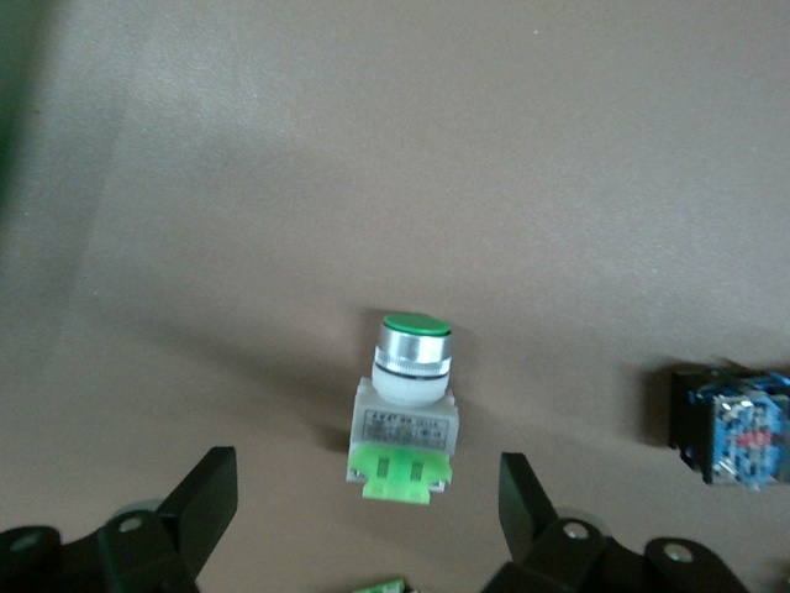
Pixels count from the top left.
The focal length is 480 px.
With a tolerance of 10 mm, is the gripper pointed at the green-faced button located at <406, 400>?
no
